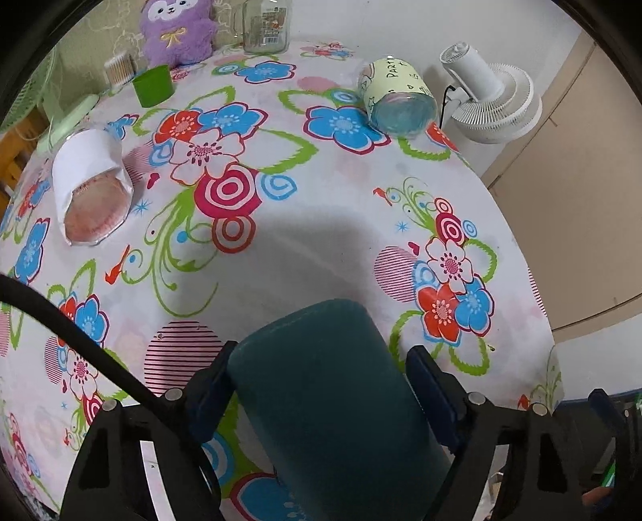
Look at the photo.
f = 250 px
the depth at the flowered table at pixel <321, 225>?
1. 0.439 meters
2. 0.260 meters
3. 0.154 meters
3
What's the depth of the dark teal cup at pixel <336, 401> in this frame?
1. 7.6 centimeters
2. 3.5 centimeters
1
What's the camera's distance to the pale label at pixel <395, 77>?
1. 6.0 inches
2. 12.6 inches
1
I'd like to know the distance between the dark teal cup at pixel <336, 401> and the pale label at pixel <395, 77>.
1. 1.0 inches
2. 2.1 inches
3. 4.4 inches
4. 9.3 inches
4
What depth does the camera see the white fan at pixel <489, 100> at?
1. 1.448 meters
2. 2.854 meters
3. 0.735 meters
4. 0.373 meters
4
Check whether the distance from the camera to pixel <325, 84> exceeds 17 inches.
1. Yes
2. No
2
